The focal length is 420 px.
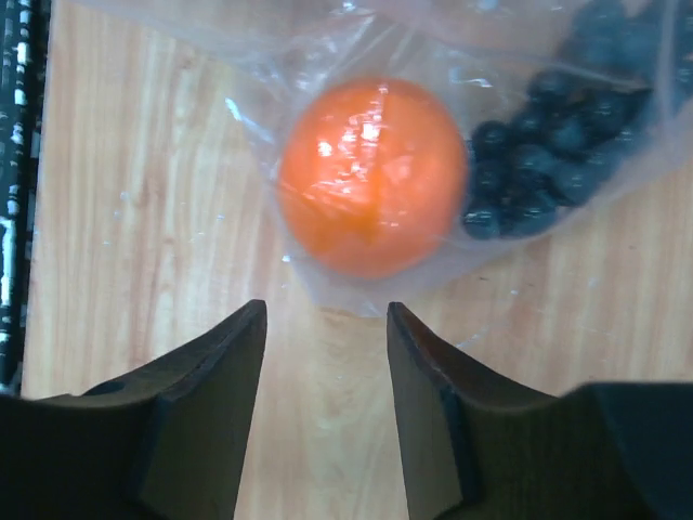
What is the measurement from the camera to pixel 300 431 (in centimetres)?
22.5

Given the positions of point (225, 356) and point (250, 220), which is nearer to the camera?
point (225, 356)

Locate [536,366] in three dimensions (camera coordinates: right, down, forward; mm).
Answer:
(101, 57, 219)

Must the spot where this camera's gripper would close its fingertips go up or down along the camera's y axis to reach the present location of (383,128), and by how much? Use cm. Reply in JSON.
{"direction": "up", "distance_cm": 7.0}

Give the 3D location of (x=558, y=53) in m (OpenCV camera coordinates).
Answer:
(0.108, -0.103, 0.211)

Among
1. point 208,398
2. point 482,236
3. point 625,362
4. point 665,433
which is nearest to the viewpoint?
point 665,433

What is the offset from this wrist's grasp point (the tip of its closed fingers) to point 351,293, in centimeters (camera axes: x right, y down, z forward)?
(1.1, -0.1, 7.2)

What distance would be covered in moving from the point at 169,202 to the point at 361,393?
0.143m

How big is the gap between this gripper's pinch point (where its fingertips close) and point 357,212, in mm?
41

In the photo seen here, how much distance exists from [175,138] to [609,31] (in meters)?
0.225

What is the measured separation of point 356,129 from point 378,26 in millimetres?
85

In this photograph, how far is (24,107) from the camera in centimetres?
22.3

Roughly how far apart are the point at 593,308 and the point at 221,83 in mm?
226

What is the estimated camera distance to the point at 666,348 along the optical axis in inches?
8.53

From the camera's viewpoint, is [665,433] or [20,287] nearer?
[665,433]

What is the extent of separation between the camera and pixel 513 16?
21.1 centimetres

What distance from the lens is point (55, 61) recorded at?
0.723 feet

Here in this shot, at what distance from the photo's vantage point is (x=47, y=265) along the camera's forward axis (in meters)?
0.226

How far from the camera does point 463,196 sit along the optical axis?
0.178 metres

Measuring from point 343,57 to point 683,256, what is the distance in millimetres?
202

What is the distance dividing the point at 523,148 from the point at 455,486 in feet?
0.493

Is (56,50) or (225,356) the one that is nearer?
(225,356)

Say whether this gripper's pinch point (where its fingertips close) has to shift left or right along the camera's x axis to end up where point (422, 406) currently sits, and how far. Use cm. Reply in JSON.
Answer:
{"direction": "right", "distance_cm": 2.2}

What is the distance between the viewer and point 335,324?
8.73 inches

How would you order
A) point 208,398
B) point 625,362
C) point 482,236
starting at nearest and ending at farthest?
point 208,398, point 482,236, point 625,362

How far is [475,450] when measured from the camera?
5.3 cm

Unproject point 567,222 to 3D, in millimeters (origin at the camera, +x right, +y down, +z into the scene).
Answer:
(115, -18, 215)
